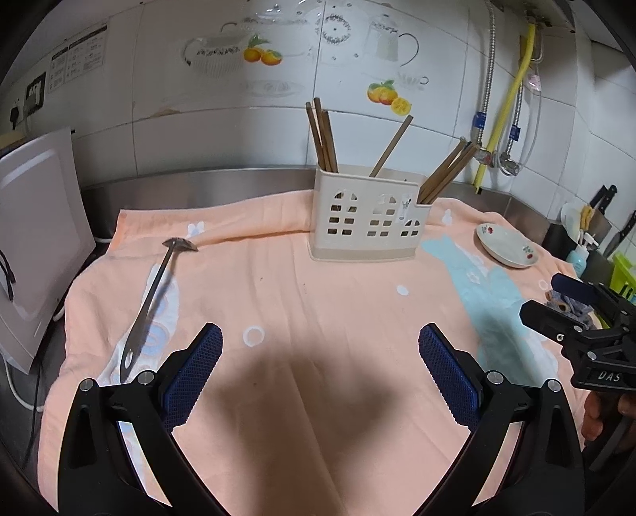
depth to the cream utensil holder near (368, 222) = 14 inches
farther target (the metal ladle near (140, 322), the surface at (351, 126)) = the surface at (351, 126)
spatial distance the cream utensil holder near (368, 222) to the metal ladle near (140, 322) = 13 inches
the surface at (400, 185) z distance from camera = 13 inches
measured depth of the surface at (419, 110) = 16 inches
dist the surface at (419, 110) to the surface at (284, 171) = 12 inches
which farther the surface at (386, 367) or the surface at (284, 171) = the surface at (284, 171)
